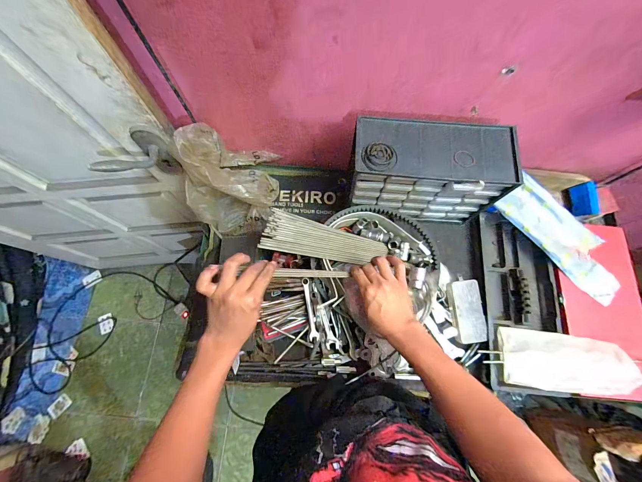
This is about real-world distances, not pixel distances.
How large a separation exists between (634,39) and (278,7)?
511 millimetres

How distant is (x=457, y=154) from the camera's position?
508 mm

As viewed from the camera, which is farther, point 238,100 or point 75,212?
point 75,212

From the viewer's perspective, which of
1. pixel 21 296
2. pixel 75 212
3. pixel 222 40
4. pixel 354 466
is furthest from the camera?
pixel 21 296

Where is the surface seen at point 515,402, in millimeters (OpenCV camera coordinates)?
(830, 688, 1187)

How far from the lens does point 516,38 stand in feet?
1.329

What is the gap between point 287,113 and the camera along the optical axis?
0.574m

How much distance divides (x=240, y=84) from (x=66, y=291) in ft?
4.639

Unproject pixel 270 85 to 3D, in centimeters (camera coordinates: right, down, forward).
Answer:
(-9.2, -28.6, 51.1)

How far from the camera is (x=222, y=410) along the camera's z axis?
3.913 ft

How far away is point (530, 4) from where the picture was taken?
362 mm

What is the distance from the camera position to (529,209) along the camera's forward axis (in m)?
0.620

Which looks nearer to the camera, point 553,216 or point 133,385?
point 553,216

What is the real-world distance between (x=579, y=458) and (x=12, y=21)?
5.709ft

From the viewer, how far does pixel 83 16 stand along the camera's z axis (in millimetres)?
342

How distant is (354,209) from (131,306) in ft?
4.134

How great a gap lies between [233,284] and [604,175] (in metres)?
0.881

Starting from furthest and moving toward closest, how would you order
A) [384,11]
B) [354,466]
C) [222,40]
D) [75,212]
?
[75,212] > [222,40] > [384,11] > [354,466]

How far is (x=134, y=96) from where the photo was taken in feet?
1.477

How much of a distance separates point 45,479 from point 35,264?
0.866 m

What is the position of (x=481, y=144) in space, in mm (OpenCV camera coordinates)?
(296, -178, 515)

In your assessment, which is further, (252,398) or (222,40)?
(252,398)

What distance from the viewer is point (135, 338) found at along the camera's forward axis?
128.9 centimetres
